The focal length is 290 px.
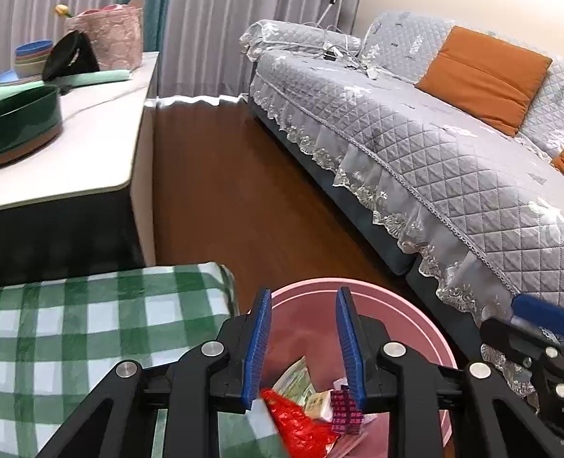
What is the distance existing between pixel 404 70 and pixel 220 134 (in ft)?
3.313

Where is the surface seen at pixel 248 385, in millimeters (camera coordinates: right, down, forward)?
(-10, 42, 70)

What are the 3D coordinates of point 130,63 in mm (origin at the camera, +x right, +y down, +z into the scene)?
(-400, -419, 576)

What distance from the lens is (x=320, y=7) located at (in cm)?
161.7

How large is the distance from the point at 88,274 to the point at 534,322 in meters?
0.379

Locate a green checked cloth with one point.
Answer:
(47, 348)

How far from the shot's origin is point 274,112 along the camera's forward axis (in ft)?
3.938

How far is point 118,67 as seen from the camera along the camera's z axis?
21.83 inches

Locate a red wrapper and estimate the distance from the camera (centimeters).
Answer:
[300,428], 32.9 centimeters

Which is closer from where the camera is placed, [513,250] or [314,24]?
[513,250]

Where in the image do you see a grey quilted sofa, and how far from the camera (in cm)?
(468, 180), 43.9 cm

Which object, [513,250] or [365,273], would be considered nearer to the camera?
[513,250]

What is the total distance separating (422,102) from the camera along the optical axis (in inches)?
30.44

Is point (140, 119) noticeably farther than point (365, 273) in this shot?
No

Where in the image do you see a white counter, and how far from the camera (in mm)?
(71, 152), 238 mm

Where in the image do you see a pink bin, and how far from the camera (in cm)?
(417, 330), 31.3 cm

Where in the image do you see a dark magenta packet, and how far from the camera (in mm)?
[344,404], 361 mm

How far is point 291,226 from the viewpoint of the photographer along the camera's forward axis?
2.857 ft

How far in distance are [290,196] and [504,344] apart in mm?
910

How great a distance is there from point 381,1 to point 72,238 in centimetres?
218.5

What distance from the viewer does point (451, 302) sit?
1.625 feet

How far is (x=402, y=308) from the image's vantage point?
32.8 cm

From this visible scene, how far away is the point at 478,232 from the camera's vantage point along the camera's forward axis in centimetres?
43.0
